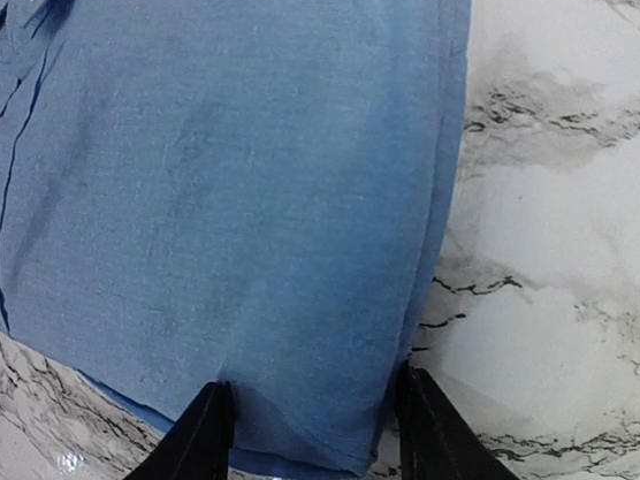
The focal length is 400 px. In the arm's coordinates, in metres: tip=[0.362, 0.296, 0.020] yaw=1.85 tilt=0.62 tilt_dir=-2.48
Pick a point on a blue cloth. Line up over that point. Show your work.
Blue cloth: at (202, 123)
Spot straight below the gripper: (310, 396)
Error right in the picture ≈ -0.031 m
Error up in the picture ≈ 0.077 m
Picture right, in the arm's axes = (cos(yaw), sin(yaw)) = (cos(1.85), sin(1.85)) = (-0.276, 0.961)
Picture up, in the arm's axes = (-sin(yaw), cos(yaw)) = (-0.961, -0.276)
Move = error right · picture right + error up · picture up = -0.031 · (-0.276, 0.961) + 0.077 · (-0.961, -0.276) = (-0.065, -0.051) m
Goal = tip + move = (0.362, 0.296) + (-0.065, -0.051) = (0.297, 0.245) m
Length of the move = √((-0.065)² + (-0.051)²) = 0.083 m
Lined up already (within 0.02 m)? 0.083 ≥ 0.02, so no
